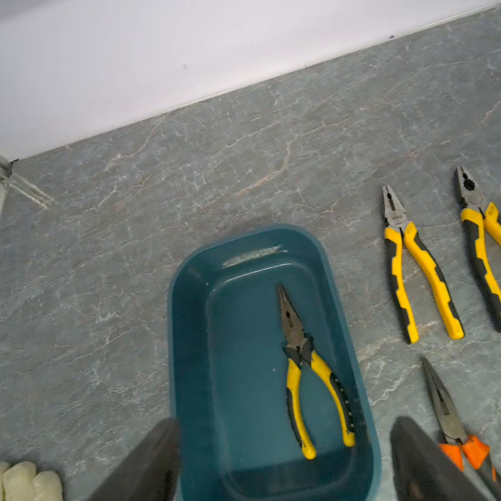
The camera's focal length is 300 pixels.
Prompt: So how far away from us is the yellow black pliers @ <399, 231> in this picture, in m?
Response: roughly 0.335 m

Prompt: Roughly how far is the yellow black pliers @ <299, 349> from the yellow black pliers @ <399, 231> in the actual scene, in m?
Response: roughly 0.163 m

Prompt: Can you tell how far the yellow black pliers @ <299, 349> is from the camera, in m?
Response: roughly 0.314 m

